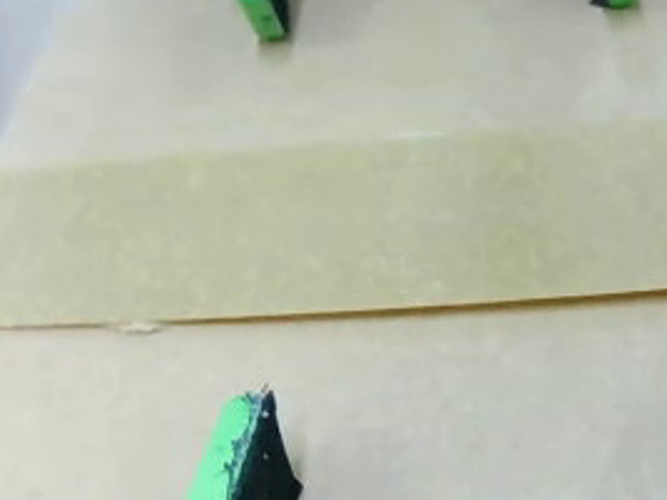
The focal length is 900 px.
The camera is separated from the lid near column 516, row 324 by 0.163 m.
The camera is separated from the spot at pixel column 476, row 157 by 0.198 m.
The camera is separated from the spot at pixel column 235, row 461 by 0.124 m.
The camera is separated from the spot at pixel column 551, row 160 by 0.192 m.
